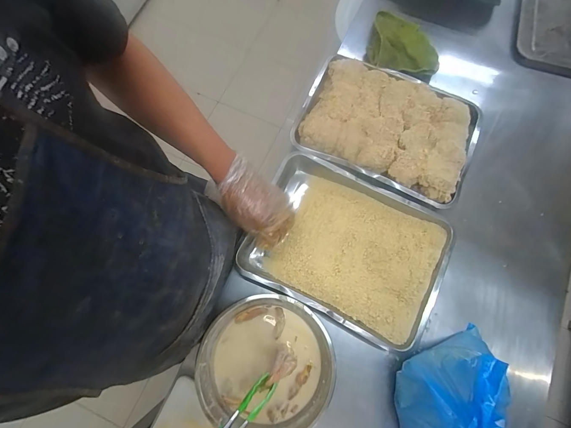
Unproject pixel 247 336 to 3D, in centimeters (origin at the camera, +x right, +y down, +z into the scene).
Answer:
(-6.9, 22.8, 54.9)

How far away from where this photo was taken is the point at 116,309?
26.3 centimetres

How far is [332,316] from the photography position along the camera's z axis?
0.54 m

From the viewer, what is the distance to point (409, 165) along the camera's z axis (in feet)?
1.96

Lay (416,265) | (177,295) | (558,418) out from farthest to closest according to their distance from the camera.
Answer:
(558,418) → (416,265) → (177,295)

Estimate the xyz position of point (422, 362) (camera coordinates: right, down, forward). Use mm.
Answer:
(239, 258, 507)

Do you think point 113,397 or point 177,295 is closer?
point 177,295

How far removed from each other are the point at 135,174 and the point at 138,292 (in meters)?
0.11

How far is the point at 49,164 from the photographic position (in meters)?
0.19

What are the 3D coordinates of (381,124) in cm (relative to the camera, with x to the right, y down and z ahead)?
(20.5, -19.2, 62.1)

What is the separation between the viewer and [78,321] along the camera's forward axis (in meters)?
0.24

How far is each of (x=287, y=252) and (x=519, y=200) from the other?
1.776 feet

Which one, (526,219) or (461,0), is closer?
(526,219)

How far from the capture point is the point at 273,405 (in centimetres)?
52.0

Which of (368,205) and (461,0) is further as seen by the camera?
(461,0)

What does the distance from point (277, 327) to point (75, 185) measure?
432mm

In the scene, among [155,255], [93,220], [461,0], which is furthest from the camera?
[461,0]

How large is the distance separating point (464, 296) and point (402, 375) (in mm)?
218

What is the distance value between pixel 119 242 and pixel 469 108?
74.5 centimetres

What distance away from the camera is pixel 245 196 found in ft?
1.60

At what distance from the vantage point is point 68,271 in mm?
223

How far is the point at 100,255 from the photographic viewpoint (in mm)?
242

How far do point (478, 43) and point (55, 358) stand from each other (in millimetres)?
1050
